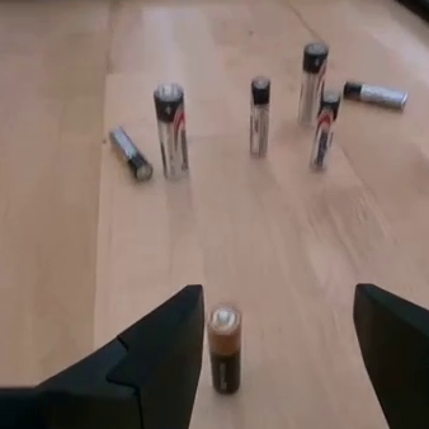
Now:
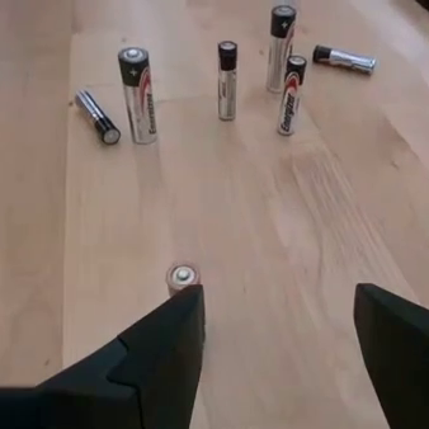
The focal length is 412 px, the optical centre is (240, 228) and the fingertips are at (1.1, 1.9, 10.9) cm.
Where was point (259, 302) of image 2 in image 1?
[295, 342]
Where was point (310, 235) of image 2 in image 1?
[346, 272]
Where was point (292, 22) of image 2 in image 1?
[324, 59]
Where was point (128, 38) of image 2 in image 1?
[161, 77]
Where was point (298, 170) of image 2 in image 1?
[333, 205]
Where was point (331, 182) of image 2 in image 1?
[367, 217]
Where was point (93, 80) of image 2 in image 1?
[126, 118]
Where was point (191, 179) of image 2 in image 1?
[223, 215]
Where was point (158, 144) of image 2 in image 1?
[189, 179]
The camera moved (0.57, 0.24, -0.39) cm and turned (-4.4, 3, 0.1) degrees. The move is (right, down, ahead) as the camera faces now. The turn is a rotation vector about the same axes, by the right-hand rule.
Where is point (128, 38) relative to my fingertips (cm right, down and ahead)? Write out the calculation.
In image 1: (161, 77)
Lens distortion: small
With the camera's turn undone = (161, 77) rotated by (4.4, -3, -0.1) degrees = (135, 38)
Shift in x = 135 - 128 = 7 px, too small to triangulate
Estimated depth ≈ 30.1 cm
Right of the camera ≈ -8.3 cm
Down from the camera ≈ -14.0 cm
From the fingertips = (right, down, depth) - fingertips = (-8.3, -14.0, 30.1) - (1.1, 1.9, 10.9) = (-9.4, -15.9, 19.2) cm
Between the fingers? no
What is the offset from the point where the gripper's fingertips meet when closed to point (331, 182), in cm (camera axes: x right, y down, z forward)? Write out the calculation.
In image 1: (367, 217)
Lens distortion: small
With the camera's turn undone = (367, 217) rotated by (4.4, -3, -0.1) degrees = (344, 185)
Shift in x = 344 - 331 = 13 px
Pixels from centre = 344 - 240 = 104 px
Depth = (focal length × move right - pixels from centre × move ahead) / shift = (412 × 0.57 - 104 × (-0.39)) / 13 = (234.84 - (-40.56)) / 13 = 275.4 / 13 = 21.2 cm
Right of the camera = (x - centre x) × depth / focal length = (331 - 240) × 21.2 / 412 = 4.7 cm
Down from the camera = (y - centre y) × depth / focal length = (182 - 228) × 21.2 / 412 = -2.4 cm
From the fingertips = (right, down, depth) - fingertips = (4.7, -2.4, 21.2) - (1.1, 1.9, 10.9) = (3.6, -4.3, 10.3) cm
Between the fingers? no
